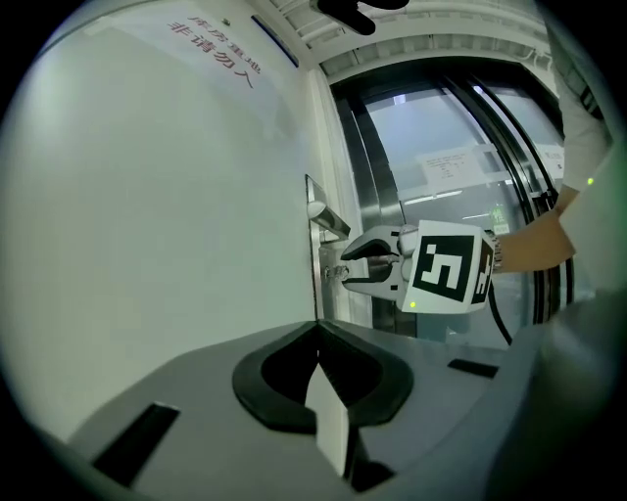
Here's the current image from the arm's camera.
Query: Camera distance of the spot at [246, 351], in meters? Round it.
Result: 0.06
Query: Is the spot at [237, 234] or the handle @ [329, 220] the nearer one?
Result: spot at [237, 234]
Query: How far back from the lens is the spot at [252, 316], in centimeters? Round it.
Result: 14
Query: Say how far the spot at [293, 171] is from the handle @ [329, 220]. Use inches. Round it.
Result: 5
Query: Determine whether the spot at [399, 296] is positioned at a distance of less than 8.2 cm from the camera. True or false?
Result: False
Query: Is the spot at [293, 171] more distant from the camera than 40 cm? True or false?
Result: False
